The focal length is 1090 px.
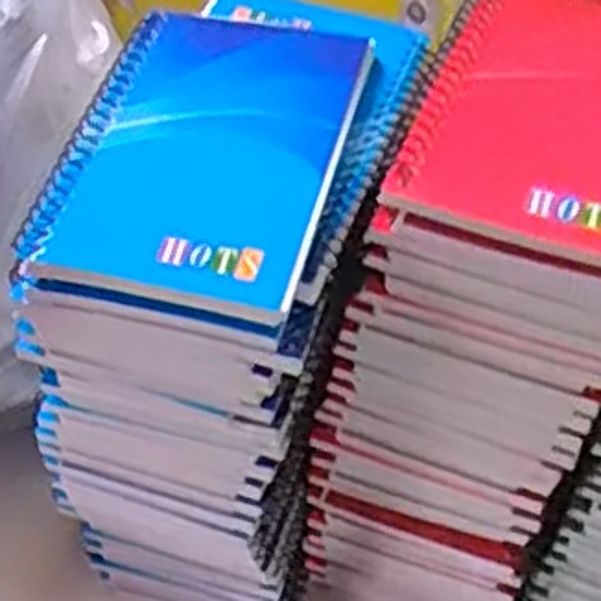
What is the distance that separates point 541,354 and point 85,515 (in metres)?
0.20

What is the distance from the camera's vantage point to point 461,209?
0.34 m

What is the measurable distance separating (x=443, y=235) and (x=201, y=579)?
7.54 inches

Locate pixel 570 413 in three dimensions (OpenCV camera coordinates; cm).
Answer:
(8.7, 3.8, 36.8)

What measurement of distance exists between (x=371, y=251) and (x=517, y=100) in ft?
0.23

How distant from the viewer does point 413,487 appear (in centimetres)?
43.2

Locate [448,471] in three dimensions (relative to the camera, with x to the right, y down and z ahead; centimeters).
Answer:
(5.6, 6.5, 41.9)

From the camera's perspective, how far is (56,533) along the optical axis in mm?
477

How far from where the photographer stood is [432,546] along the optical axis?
445 millimetres

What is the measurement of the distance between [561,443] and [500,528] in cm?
6.0

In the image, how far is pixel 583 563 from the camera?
1.467ft

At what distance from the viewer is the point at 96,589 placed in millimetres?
471

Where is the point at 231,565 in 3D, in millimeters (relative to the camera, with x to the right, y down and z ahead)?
(-27, 107, 432)

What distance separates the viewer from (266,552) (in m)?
0.44

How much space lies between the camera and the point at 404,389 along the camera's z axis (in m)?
0.40

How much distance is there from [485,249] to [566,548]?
0.16 m

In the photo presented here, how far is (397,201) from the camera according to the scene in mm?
345
